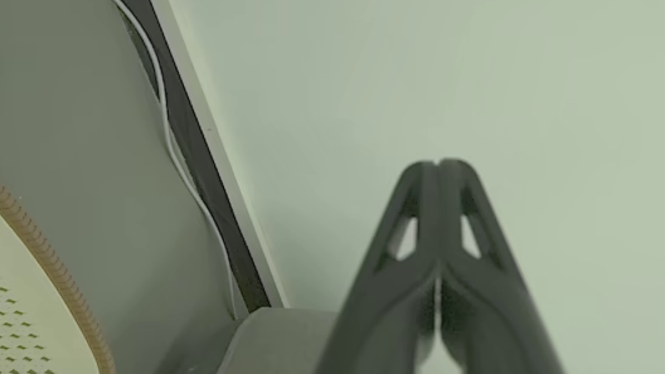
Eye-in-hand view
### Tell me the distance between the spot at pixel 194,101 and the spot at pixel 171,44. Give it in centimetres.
7.5cm

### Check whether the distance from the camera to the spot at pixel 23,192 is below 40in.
yes

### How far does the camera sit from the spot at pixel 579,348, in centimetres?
87.3cm

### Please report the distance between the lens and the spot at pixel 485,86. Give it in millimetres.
649mm

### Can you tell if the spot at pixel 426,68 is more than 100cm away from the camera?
no

